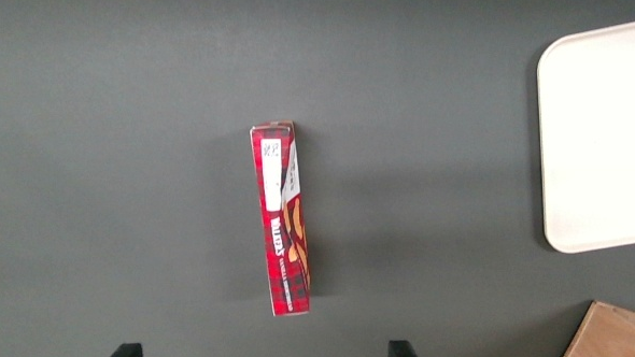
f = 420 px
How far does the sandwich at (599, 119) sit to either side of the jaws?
not in the image
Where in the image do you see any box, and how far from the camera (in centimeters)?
(282, 222), 43.8 cm
